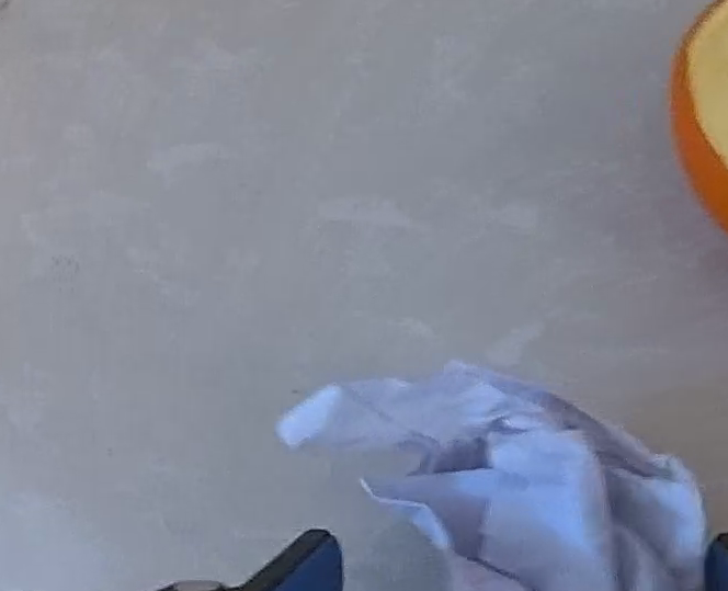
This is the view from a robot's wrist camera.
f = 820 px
depth of the point at (388, 412)
I need it in cm. Format: JSON Answer: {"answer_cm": 14.0}
depth of the point at (549, 560)
I need it in cm. Format: JSON Answer: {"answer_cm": 12.1}
depth of the point at (266, 167)
I need it in cm. Format: JSON Answer: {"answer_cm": 20.7}
depth of the point at (374, 581)
I need it in cm. Format: JSON Answer: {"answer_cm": 15.4}
depth of the point at (117, 116)
I need it in cm. Format: JSON Answer: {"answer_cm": 23.1}
